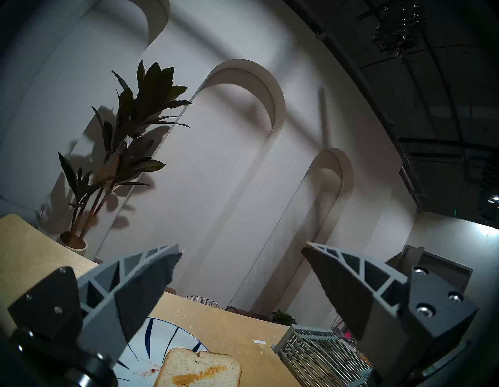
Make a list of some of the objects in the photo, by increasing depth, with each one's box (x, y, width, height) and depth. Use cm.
- blue and white plate: [113, 318, 95, 69]; 21.6 cm
- bread slice: [154, 348, 88, 39]; 23.9 cm
- potted plant: [58, 60, 133, 196]; 114.3 cm
- small green plant: [271, 309, 25, 17]; 194.2 cm

